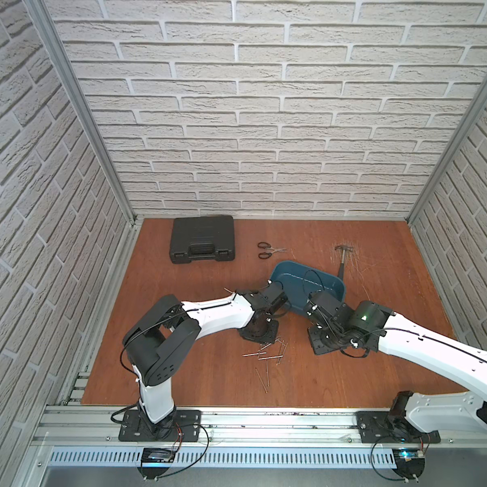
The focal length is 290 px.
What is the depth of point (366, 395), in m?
0.815
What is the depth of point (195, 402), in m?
0.802
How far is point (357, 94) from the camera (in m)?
0.879
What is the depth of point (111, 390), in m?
0.816
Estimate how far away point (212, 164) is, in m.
1.077
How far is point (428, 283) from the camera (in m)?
1.035
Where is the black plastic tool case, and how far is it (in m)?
(194, 238), 1.105 m
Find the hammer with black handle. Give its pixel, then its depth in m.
(344, 249), 1.122 m
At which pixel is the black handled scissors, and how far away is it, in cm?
(263, 255), 111.1 cm
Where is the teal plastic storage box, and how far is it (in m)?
(298, 282), 1.041 m
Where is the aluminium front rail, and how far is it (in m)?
(240, 429), 0.764 m
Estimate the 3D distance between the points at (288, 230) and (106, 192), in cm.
70.5
